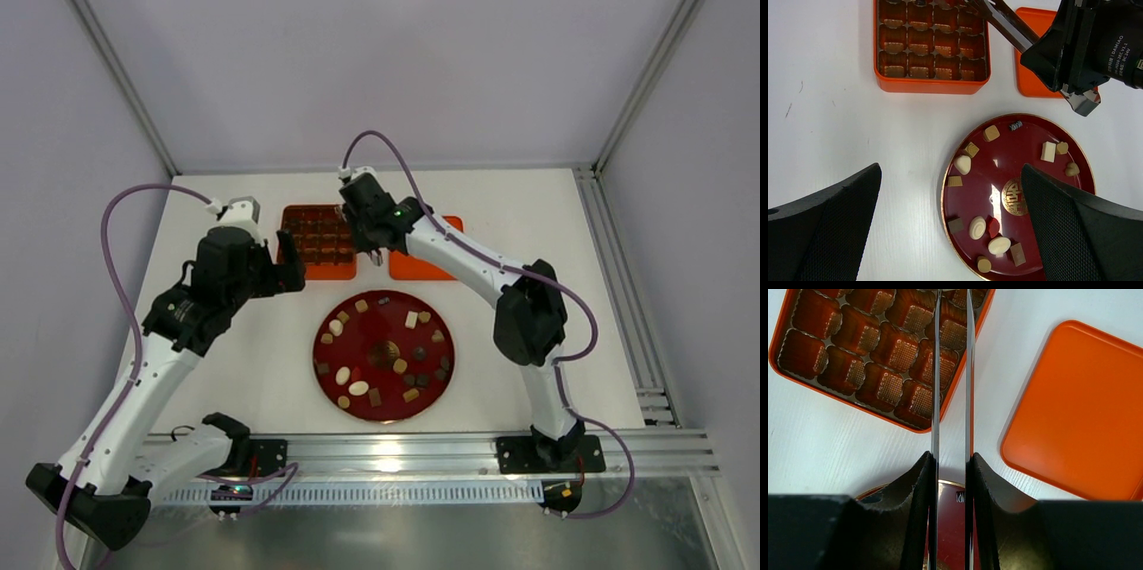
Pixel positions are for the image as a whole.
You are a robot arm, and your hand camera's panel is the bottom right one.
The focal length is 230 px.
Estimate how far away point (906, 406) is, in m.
0.27
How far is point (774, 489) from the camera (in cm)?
30.1
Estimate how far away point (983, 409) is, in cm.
28.1
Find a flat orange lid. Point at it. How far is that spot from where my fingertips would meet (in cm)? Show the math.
Where the fingertips would meet: at (951, 457), depth ≈ 14.9 cm
Flat orange lid: at (1078, 406), depth ≈ 27.6 cm
Forward = object depth - fingertip depth = 27.6 - 14.9 = 12.7 cm
Right of the fingertips ≈ 15.1 cm
Down from the fingertips ≈ -4.6 cm
Straight-line distance = √(forward² + right² + down²) = √(12.7² + 15.1² + (-4.6)²) = 20.3 cm
